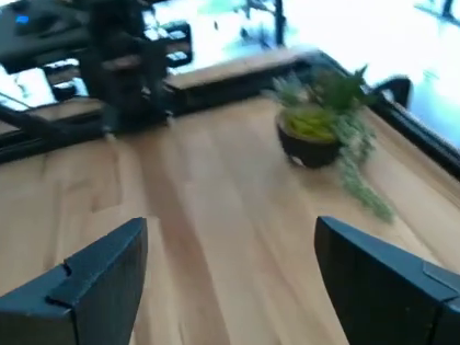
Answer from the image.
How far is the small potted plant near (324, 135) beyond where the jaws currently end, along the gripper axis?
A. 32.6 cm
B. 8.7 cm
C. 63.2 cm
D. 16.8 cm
A
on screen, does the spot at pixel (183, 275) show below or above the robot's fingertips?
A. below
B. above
A
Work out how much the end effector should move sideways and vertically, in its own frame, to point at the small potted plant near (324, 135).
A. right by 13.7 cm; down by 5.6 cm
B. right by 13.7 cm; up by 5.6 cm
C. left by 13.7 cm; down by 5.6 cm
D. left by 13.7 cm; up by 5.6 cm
A
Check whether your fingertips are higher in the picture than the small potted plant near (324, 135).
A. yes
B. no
B
